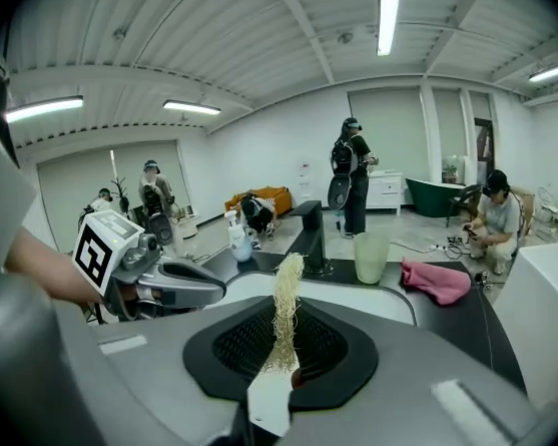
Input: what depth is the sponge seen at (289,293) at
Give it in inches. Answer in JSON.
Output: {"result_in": 3.7}
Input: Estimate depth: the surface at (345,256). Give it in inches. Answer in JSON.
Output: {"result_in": 65.8}
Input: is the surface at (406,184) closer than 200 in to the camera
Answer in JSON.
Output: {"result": true}
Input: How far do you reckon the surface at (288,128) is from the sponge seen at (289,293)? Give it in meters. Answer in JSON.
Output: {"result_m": 3.784}
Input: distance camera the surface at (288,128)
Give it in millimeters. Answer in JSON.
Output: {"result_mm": 3157}
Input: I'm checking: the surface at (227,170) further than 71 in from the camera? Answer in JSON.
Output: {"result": true}
